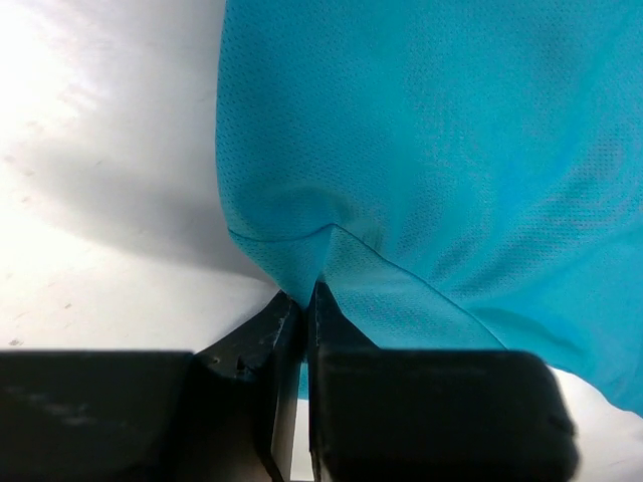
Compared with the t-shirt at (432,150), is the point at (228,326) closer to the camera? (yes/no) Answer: no
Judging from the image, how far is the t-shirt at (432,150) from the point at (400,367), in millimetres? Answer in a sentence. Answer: The 3D distance between the t-shirt at (432,150) and the point at (400,367) comes to 107 millimetres.
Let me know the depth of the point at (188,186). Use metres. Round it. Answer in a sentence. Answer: The point at (188,186) lies at roughly 0.12 metres from the camera.
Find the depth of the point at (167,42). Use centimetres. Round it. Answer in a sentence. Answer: Seen from the camera, the point at (167,42) lies at a depth of 9 centimetres.
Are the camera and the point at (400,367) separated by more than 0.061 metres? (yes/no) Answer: no
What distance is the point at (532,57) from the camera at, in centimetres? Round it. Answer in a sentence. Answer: From the viewpoint of this photo, the point at (532,57) is 12 centimetres away.
